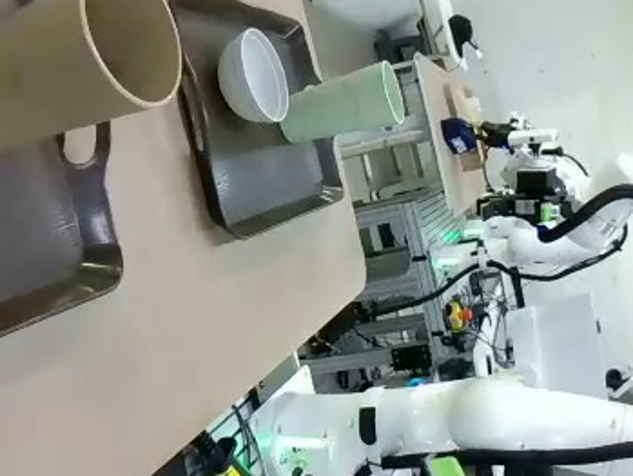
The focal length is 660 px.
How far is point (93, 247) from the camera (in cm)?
50.2
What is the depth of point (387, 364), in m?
2.57
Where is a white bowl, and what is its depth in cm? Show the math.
Location: (253, 80)
Opposite edges: (238, 36), (267, 123)
Apparent size = √((267 − 238)² + (123 − 36)²) = 92 px
Real size ≈ 10.2 cm
Depth = focal length × real size ÷ apparent size = 660 × 10.2 ÷ 92 = 73.2 cm
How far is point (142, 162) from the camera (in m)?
0.60
